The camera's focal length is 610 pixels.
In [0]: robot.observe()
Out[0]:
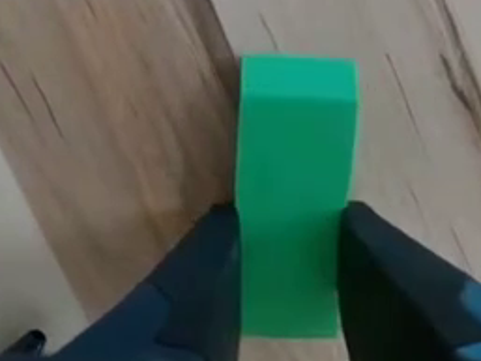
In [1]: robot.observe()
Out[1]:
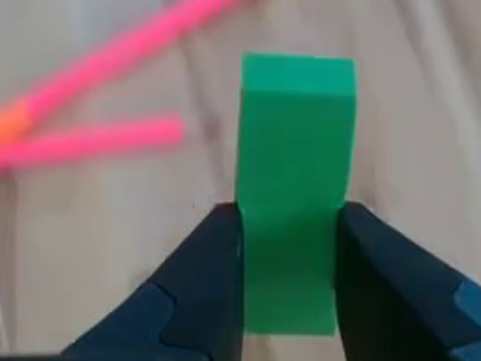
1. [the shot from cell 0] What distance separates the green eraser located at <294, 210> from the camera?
9.3 centimeters
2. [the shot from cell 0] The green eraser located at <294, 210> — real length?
4.6 centimeters
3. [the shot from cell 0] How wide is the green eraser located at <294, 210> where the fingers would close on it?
1.7 centimeters
